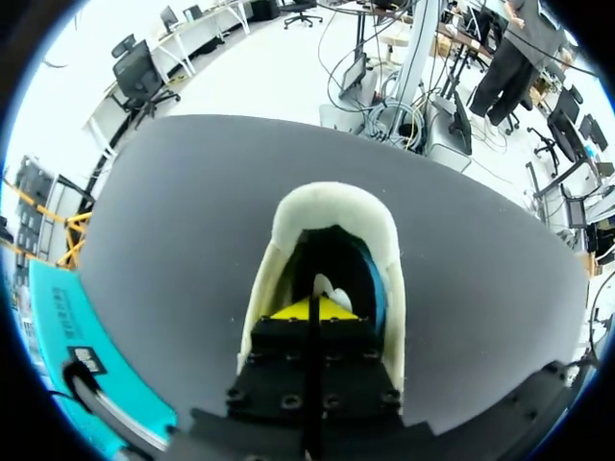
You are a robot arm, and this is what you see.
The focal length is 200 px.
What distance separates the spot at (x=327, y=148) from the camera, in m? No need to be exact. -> 0.21 meters
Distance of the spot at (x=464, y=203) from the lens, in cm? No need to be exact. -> 18 centimeters
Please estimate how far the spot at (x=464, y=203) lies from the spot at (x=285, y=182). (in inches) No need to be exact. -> 8 inches
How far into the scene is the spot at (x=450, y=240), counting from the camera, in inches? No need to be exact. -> 7 inches
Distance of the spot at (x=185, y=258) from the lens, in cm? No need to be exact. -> 19 centimeters
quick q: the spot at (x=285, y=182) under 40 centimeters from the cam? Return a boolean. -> true
